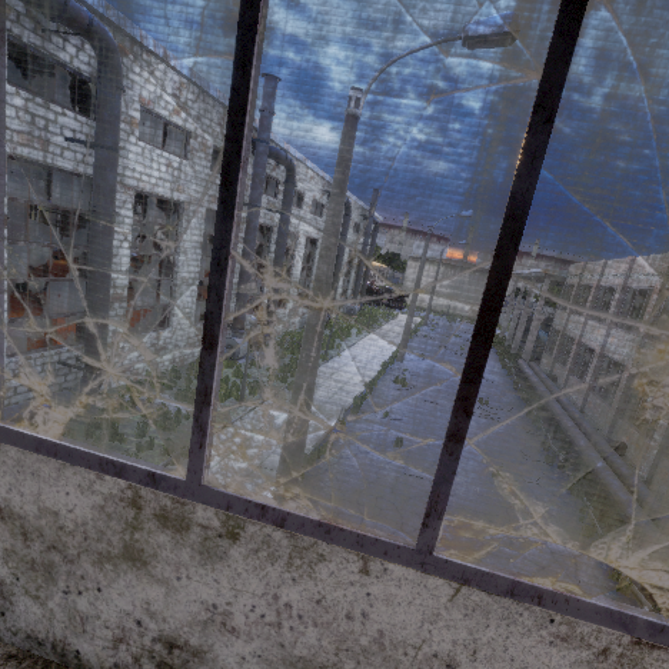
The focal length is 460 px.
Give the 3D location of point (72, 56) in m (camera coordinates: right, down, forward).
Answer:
(-6.74, -7.11, 13.21)

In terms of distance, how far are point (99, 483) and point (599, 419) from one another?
23929mm

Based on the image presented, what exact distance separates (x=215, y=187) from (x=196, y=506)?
69.6ft

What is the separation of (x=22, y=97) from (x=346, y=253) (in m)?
34.8

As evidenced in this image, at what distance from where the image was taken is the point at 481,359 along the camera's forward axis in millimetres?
1117

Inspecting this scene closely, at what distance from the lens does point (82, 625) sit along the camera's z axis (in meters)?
1.56

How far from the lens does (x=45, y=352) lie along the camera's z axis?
14037 mm

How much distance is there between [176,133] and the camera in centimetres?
2919

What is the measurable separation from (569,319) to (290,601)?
112ft

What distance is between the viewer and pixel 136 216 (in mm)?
78264

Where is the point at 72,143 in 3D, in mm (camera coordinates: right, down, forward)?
(-7103, -5112, 13659)

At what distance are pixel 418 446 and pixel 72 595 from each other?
15913mm

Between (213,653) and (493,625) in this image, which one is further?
(213,653)

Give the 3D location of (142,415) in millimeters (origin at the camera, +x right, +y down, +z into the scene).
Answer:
(-6089, 2651, 14878)

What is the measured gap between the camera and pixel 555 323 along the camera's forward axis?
115ft

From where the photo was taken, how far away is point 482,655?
120 centimetres

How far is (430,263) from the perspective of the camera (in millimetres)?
73924

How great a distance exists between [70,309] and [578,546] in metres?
19.2

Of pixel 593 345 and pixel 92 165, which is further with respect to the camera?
pixel 593 345

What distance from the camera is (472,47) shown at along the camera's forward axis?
7.82m

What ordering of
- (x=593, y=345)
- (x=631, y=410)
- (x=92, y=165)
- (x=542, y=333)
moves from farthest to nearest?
(x=542, y=333) > (x=593, y=345) > (x=631, y=410) > (x=92, y=165)

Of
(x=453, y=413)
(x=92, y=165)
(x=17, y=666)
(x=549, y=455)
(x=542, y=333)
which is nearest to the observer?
(x=453, y=413)

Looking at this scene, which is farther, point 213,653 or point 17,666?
point 17,666
